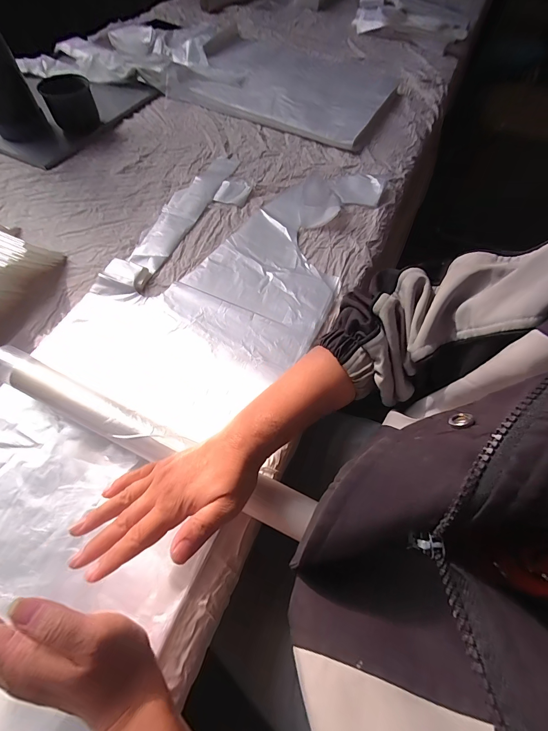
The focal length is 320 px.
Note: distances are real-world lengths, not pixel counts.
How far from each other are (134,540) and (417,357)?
0.26 m

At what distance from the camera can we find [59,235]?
1.686ft

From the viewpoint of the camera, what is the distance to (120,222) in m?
0.53

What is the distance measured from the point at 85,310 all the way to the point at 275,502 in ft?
1.16

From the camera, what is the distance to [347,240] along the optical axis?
53.3 cm

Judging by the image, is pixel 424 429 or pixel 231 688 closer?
pixel 424 429

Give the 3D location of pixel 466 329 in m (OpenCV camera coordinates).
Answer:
(0.145, -0.027, 0.243)

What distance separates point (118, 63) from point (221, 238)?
622mm

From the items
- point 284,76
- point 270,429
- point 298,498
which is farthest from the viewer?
point 284,76

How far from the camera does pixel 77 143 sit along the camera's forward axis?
644 millimetres

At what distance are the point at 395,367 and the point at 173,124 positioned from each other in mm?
720

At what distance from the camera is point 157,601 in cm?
28.9

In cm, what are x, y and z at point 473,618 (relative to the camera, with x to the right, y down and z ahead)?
(6.9, 8.7, 11.1)

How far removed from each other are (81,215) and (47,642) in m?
0.57

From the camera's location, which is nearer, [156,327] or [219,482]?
[219,482]

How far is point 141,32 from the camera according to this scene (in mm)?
782

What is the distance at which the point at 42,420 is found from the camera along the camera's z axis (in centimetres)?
36.2

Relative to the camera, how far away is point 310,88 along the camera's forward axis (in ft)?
2.35

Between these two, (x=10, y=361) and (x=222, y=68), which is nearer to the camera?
(x=10, y=361)

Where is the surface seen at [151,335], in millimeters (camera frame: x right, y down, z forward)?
(-163, -40, 429)

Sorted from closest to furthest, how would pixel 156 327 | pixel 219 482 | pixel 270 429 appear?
1. pixel 219 482
2. pixel 270 429
3. pixel 156 327

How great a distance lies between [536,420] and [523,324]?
0.11 meters

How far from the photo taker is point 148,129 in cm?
66.6
